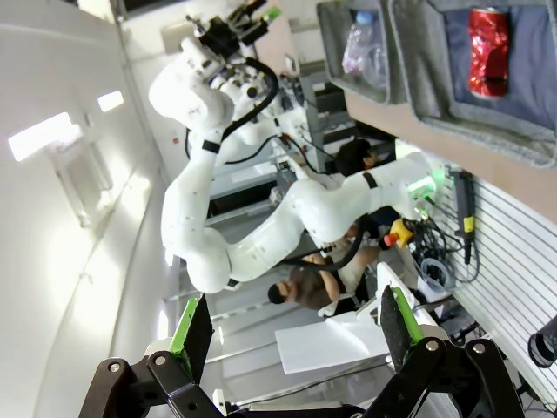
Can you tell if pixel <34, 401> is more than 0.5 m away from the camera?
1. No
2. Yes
2.
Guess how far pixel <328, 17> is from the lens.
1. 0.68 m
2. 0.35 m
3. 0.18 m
1.
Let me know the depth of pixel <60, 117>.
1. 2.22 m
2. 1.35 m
1.
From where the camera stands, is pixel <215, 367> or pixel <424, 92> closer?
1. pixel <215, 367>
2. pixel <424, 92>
2.
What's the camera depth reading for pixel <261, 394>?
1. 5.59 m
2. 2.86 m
2.
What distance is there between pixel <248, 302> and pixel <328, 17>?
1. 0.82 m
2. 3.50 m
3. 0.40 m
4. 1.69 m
2.
